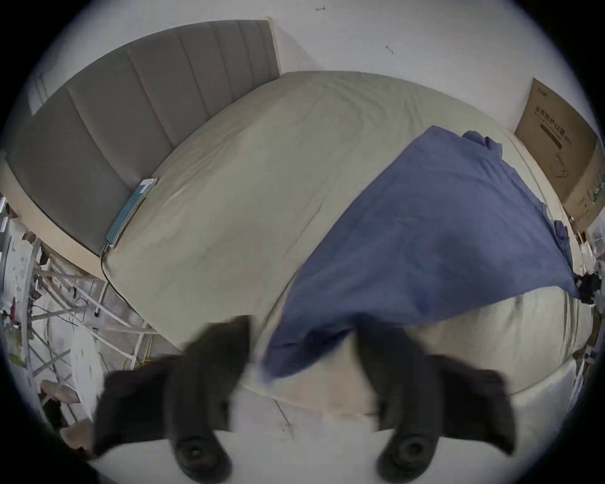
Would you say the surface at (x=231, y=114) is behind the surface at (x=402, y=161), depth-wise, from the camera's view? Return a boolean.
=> True
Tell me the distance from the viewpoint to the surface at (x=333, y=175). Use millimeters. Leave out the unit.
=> 218
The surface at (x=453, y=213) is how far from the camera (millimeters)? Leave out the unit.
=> 183
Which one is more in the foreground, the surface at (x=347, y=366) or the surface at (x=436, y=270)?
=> surface at (x=347, y=366)
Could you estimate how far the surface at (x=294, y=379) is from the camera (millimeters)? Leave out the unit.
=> 117
